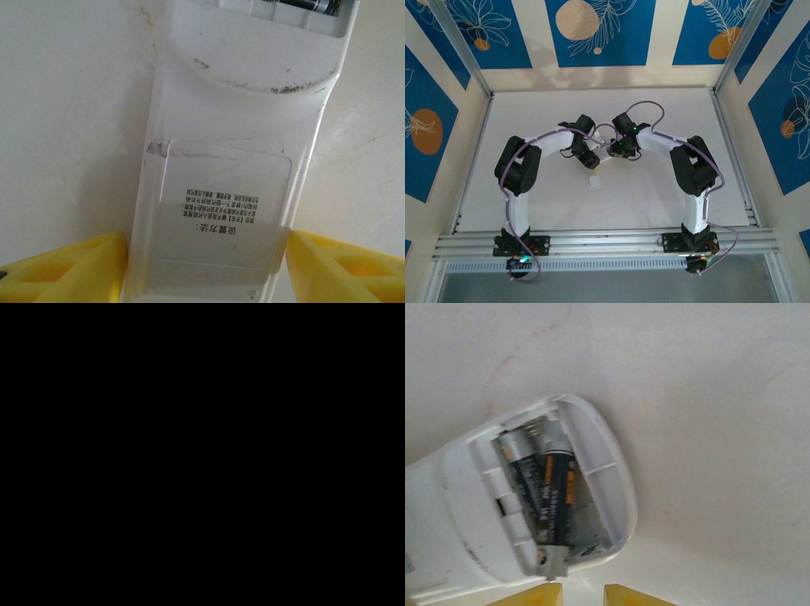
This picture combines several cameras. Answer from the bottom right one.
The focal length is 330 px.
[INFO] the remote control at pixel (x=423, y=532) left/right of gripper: left
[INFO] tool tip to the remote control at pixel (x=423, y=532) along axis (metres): 0.03
